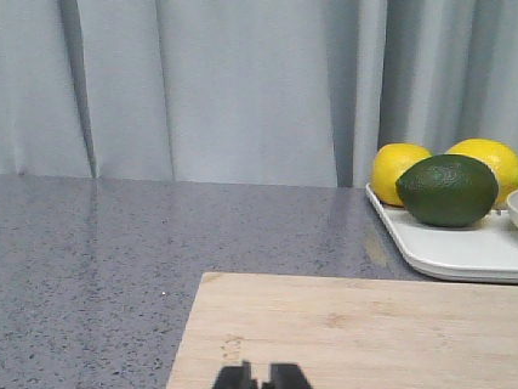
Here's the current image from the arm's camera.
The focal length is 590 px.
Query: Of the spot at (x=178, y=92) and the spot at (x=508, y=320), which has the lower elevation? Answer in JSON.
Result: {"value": "spot at (x=508, y=320)"}
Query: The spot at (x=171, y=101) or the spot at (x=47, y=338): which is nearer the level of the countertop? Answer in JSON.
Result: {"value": "spot at (x=47, y=338)"}
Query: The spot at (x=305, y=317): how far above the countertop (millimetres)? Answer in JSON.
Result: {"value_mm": 16}
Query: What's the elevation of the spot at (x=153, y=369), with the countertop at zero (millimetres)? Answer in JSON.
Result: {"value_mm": 0}
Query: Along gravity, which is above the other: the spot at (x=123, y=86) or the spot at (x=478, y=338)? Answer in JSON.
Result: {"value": "spot at (x=123, y=86)"}
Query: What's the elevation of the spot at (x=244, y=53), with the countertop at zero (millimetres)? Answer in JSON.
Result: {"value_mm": 143}
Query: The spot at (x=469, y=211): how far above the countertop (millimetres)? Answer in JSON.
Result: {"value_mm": 24}
